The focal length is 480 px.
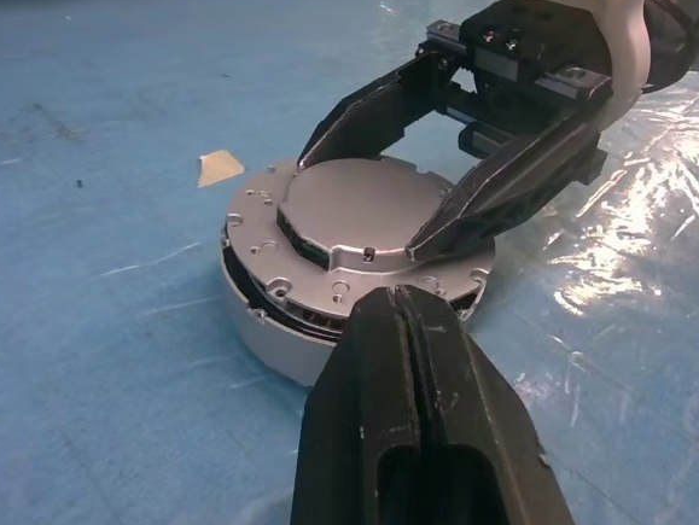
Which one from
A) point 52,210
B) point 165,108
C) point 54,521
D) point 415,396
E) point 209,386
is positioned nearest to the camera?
point 415,396

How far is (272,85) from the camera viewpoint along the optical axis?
1.096 feet

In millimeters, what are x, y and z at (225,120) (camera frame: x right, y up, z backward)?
(-77, 88, -290)

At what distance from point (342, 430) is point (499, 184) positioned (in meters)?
0.101

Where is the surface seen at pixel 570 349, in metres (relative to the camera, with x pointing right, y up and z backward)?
(0.091, -0.036, -0.196)

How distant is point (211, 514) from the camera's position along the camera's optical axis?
13.1 centimetres

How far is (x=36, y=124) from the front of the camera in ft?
0.846

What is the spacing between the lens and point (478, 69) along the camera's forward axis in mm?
174

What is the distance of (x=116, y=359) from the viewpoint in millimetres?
161

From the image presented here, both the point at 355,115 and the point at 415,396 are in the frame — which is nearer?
the point at 415,396

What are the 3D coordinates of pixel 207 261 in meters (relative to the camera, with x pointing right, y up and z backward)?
(-0.060, 0.000, -0.199)

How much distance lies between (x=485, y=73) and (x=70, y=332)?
17.7 centimetres

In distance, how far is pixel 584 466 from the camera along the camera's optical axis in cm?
15.9

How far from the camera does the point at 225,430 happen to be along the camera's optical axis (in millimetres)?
149

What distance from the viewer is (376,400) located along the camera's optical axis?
0.062m

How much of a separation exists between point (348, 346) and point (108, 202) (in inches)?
7.39

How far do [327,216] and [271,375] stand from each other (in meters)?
0.059

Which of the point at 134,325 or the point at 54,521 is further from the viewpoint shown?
the point at 134,325

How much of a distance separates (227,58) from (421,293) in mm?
327

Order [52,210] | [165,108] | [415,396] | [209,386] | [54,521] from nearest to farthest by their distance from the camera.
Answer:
[415,396], [54,521], [209,386], [52,210], [165,108]

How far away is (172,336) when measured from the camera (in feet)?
0.559

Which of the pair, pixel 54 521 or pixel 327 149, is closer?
pixel 54 521

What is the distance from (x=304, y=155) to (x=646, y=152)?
0.294 m
